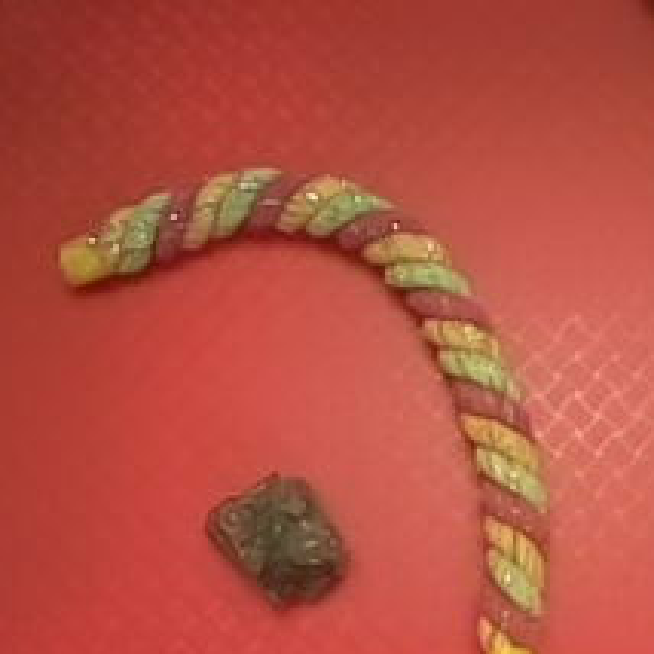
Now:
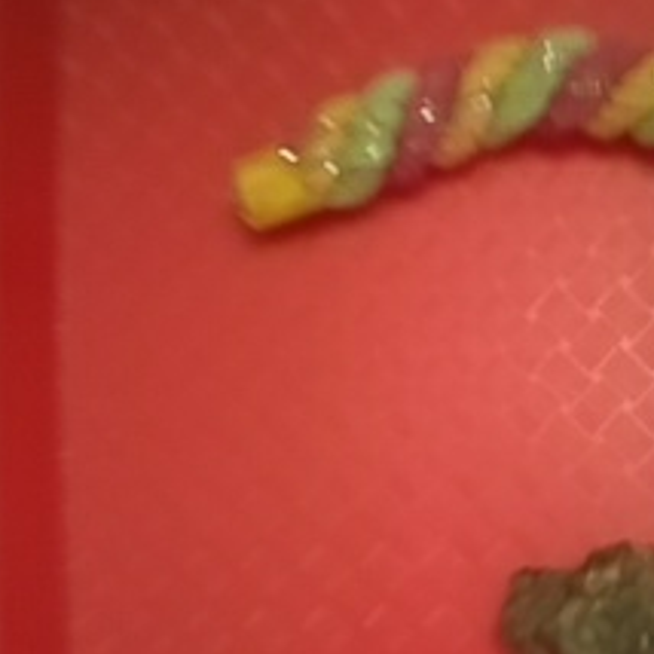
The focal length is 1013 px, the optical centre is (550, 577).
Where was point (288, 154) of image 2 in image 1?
[92, 240]
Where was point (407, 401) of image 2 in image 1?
[164, 393]
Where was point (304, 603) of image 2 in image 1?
[92, 519]
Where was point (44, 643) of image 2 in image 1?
out of view
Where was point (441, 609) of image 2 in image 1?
[178, 523]
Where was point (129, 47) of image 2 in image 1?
[7, 175]
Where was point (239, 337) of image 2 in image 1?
[62, 352]
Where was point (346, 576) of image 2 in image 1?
[120, 501]
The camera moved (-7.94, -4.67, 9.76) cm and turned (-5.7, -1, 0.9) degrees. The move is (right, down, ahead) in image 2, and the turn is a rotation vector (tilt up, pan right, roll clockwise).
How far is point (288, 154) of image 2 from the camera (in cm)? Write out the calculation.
Match in image 1: (92, 240)
Lens distortion: too large to triangulate
Depth by eye ≈ 17.2 cm
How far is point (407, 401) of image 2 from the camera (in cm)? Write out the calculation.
Match in image 1: (164, 393)
Lens distortion: small
With the camera's turn undone = (164, 393) rotated by (5.7, 1, -0.9) degrees = (172, 294)
Disparity in x = 172 − 407 = -235 px
Pixels from centre = 172 − 550 = -378 px
Depth = (focal length × move right − pixels from centre × move ahead) ÷ disparity = (1013 × (-7.94) − (-378) × 9.76) ÷ (-235) = (-8043.22 − (-3689.28)) ÷ (-235) = -4353.94 ÷ (-235) = 18.5 cm
